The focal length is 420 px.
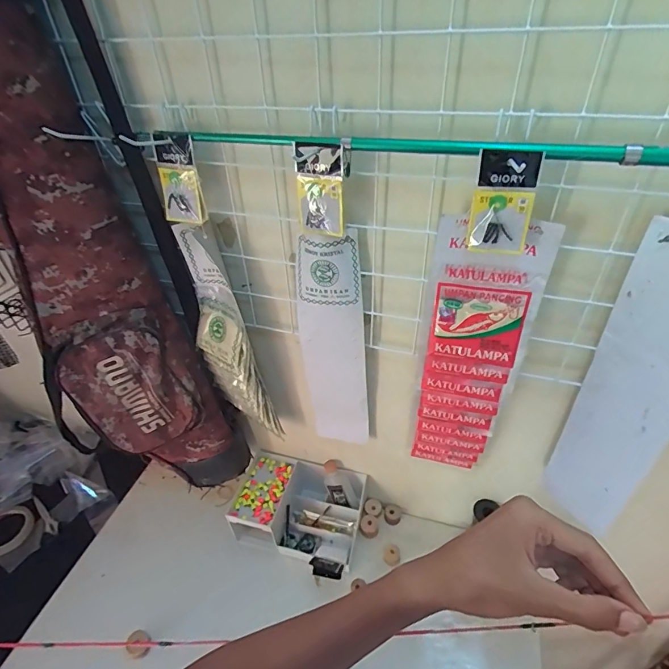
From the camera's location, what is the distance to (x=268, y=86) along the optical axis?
432mm

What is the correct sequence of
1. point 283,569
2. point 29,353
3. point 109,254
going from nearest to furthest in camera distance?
1. point 109,254
2. point 283,569
3. point 29,353

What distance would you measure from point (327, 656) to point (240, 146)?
0.470m

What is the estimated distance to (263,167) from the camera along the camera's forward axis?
1.533 ft

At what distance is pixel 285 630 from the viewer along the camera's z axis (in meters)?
0.328

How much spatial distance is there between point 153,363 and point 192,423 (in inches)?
4.79

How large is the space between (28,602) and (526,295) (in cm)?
93.7

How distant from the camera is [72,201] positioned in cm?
46.1

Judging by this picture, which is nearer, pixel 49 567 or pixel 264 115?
pixel 264 115

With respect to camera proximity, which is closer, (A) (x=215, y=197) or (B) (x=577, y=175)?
(B) (x=577, y=175)

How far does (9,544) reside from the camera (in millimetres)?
789

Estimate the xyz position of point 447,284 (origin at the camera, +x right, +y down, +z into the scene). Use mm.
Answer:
(127, -56, 469)

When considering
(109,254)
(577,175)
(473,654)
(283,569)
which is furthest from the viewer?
(283,569)

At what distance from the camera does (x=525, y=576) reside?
0.890 feet

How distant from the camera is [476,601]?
27.5 centimetres

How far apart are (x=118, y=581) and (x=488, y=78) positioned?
0.942 m

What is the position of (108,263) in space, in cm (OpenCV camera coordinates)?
(-27.4, -8.6, 50.8)

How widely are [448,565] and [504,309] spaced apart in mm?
280

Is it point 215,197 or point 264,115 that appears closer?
point 264,115

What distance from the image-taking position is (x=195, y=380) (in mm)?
635

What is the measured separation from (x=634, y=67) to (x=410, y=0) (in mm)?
192

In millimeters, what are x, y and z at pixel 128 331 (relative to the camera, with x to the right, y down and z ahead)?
(-266, -4, 541)

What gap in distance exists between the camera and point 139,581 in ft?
2.516
